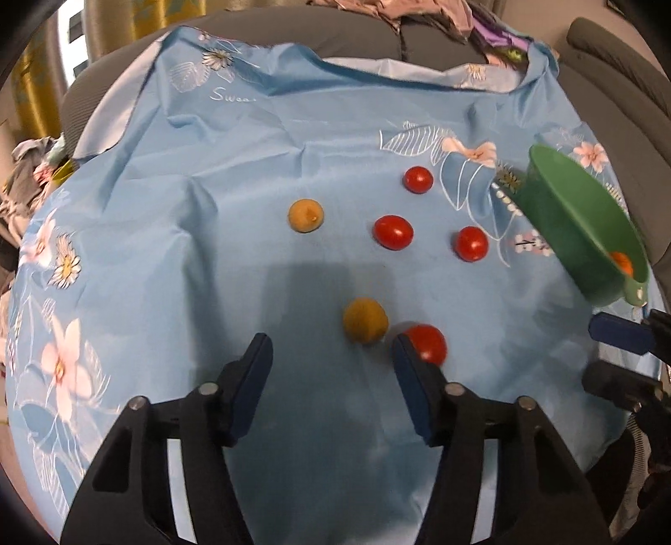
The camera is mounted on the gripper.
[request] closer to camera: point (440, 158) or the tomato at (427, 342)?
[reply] The tomato at (427, 342).
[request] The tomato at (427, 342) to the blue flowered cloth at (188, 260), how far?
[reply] 15.3 centimetres.
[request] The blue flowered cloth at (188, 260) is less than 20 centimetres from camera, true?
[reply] Yep.
